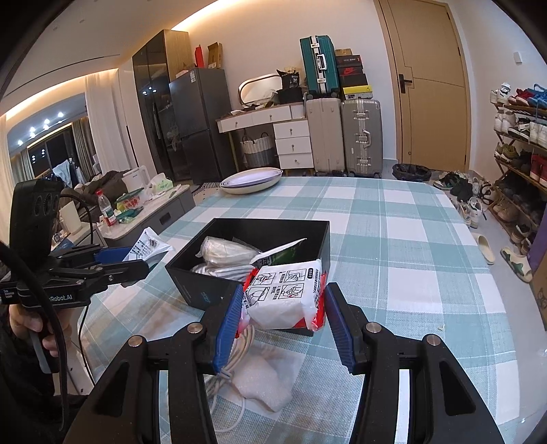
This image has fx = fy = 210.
[request] How much distance separates the camera from the point at (331,91)?
[reply] 147.8 centimeters
[request] How much distance separates the camera from the red-edged packet at (287,294)?
[reply] 11.1 centimeters
[request] How much distance separates the camera from the point at (339,106)?
[reply] 150.0 centimeters
